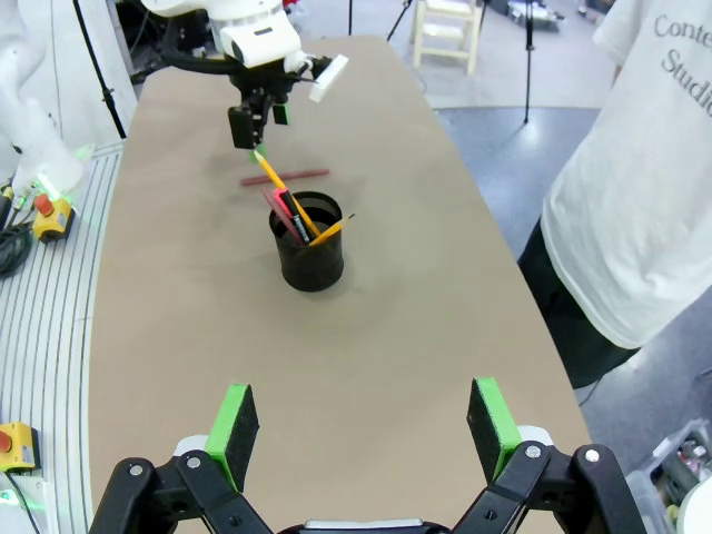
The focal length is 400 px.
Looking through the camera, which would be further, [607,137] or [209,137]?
[209,137]

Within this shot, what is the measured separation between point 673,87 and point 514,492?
521 mm

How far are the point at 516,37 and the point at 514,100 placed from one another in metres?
1.189

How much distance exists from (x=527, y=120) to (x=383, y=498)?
2499 millimetres

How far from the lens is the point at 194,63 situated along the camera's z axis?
40.7 cm

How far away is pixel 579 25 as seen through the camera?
3.411 metres

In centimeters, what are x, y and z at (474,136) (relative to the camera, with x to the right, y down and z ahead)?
(67.2, -81.7, 216.1)

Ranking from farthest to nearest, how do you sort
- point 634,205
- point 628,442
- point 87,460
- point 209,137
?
1. point 628,442
2. point 209,137
3. point 87,460
4. point 634,205

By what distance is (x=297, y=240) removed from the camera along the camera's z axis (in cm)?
47.1

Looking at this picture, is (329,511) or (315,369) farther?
(315,369)

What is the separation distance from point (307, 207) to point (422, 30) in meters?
2.445

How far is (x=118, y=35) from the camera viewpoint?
2.240 meters

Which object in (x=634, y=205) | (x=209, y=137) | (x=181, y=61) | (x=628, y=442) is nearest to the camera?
(x=181, y=61)

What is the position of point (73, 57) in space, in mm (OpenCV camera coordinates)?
(-1252, -979, 1275)

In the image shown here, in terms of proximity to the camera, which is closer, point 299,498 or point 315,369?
point 299,498

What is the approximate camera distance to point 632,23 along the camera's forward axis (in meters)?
0.406

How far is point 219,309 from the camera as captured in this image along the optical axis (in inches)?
19.52

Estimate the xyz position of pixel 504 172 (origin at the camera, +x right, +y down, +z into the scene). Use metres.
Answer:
(0.782, -0.562, 2.008)

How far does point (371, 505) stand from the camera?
0.377 metres

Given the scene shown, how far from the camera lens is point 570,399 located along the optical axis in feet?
1.425

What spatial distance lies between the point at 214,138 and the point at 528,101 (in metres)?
2.429

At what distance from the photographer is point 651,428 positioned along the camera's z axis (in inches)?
50.08

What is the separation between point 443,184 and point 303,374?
14.29 inches
